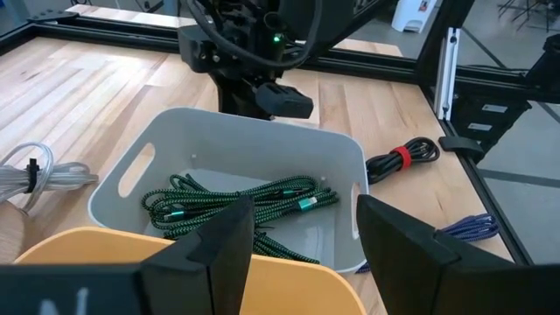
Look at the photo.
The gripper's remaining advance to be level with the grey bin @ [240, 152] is 18.7 cm.
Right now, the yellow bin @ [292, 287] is 9.9 cm from the gripper tips.
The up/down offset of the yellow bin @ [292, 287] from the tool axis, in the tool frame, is 8.6 cm down.
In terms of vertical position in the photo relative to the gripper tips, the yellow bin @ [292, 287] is further down.
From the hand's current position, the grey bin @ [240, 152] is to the left.
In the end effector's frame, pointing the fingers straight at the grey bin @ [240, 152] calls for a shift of 5.5 cm left and 3.9 cm down.
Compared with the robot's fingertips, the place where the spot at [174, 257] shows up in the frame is lower.
